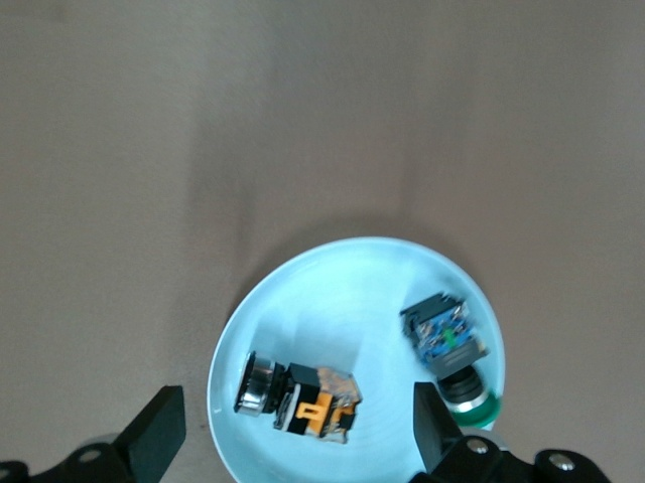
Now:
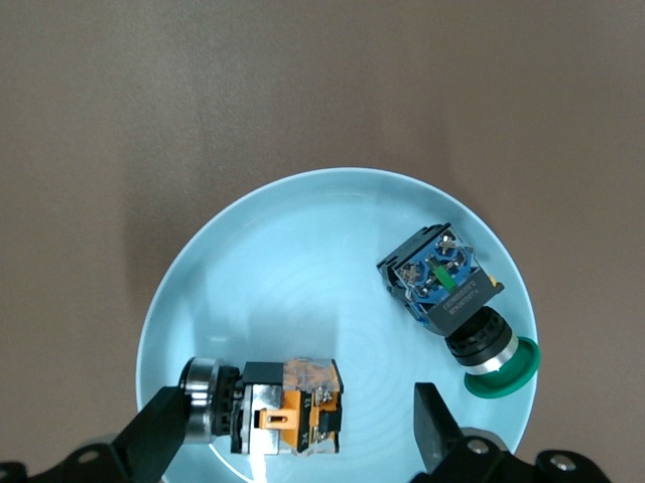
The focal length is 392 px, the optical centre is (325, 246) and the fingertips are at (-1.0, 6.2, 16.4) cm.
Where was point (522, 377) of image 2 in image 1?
[483, 421]
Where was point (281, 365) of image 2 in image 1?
[316, 371]
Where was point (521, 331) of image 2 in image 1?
[492, 387]
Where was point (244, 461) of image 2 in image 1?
[278, 435]
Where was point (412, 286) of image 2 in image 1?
[426, 339]
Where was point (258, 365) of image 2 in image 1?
[300, 368]
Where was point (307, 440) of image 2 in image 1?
[327, 430]
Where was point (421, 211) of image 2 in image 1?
[441, 280]
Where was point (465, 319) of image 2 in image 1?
[455, 370]
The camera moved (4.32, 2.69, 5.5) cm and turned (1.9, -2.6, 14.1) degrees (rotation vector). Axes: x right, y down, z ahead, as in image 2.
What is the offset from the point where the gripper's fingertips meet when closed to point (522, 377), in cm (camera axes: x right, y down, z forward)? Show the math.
In image 1: (483, 421)
Lens distortion: small
With the camera's turn undone = (483, 421) rotated by (-1.9, 2.6, -14.1) degrees = (548, 393)
Disparity in x = 548 − 522 = 26 px
Pixels from centre = 548 − 325 = 223 px
Depth = (focal length × move right − pixels from centre × move ahead) ÷ disparity = (392 × 4.32 − 223 × 5.5) ÷ 26 = (1693.44 − 1226.5) ÷ 26 = 466.94 ÷ 26 = 18.0 cm
Right of the camera = (x − centre x) × depth ÷ focal length = (522 − 325) × 18.0 ÷ 392 = 9.0 cm
Down from the camera = (y − centre y) × depth ÷ focal length = (377 − 246) × 18.0 ÷ 392 = 6.0 cm
Offset = (right, down, depth) − fingertips = (9.0, 6.0, 18.0) − (-1.0, 6.2, 16.4) = (10.0, -0.2, 1.6) cm
Would closing now pinch that exact spot? no
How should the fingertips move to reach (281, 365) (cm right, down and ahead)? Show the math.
In image 1: (316, 371)
Lens distortion: small
With the camera's turn undone = (316, 371) rotated by (-1.9, 2.6, -14.1) degrees = (366, 382)
Disparity in x = 366 − 281 = 85 px
Pixels from centre = 366 − 325 = 41 px
Depth = (focal length × move right − pixels from centre × move ahead) ÷ disparity = (392 × 4.32 − 41 × 5.5) ÷ 85 = (1693.44 − 225.5) ÷ 85 = 1467.94 ÷ 85 = 17.3 cm
Right of the camera = (x − centre x) × depth ÷ focal length = (281 − 325) × 17.3 ÷ 392 = -1.9 cm
Down from the camera = (y − centre y) × depth ÷ focal length = (365 − 246) × 17.3 ÷ 392 = 5.3 cm
Offset = (right, down, depth) − fingertips = (-1.9, 5.3, 17.3) − (-1.0, 6.2, 16.4) = (-0.9, -0.9, 0.9) cm
Would closing now pinch that exact spot? maybe
